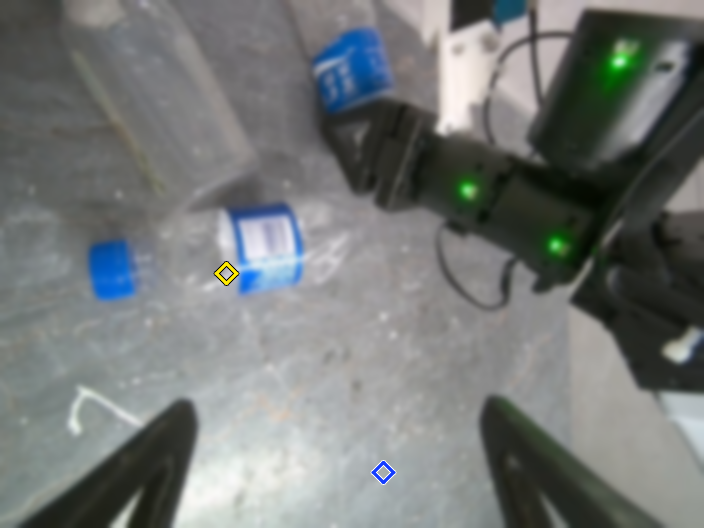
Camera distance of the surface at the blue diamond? 0.311m
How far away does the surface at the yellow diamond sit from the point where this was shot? 0.173m
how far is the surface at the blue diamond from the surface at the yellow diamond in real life 0.260m
